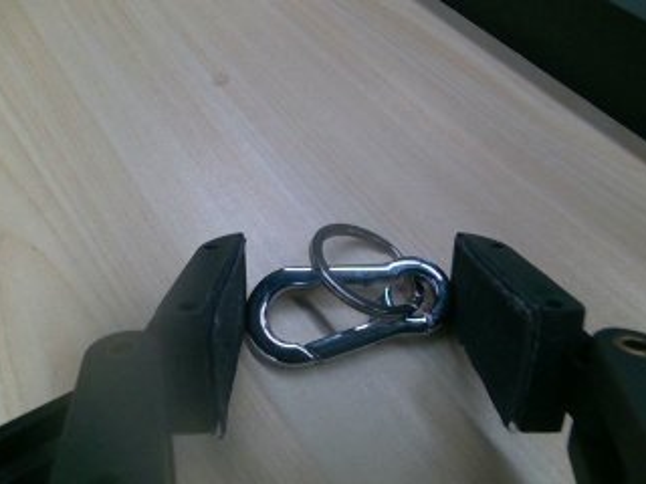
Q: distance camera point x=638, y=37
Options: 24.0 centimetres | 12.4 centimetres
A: 12.4 centimetres
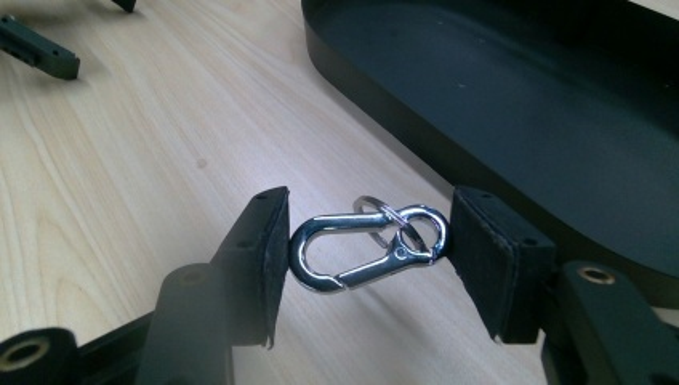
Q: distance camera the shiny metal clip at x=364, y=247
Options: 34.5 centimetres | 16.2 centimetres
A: 16.2 centimetres
